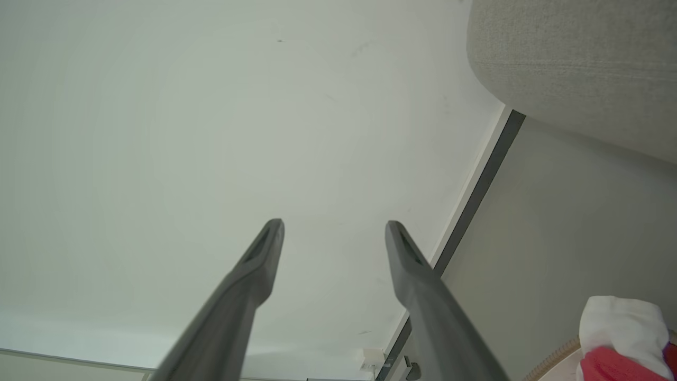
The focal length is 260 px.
**How much distance separates the camera from point 543,284? Answer in centimetres.**
52.2

**How far from the camera would you say point 356,215 is? Answer in centimetres.**
73.5

**What depth would a depth sensor at the camera report for point 439,172? Answer in centimetres.**
68.7

**Give the depth of point 602,168 relative to the camera. Answer in centimetres.**
43.9

**Say which is nearer to the lens: point 136,317 or point 596,131.**
point 596,131

**Depth estimate for point 185,188, please. Answer in centimetres.**
66.0

**Measure the straight-line distance from point 596,131 to point 356,215. Answer in centimetres.**
54.3

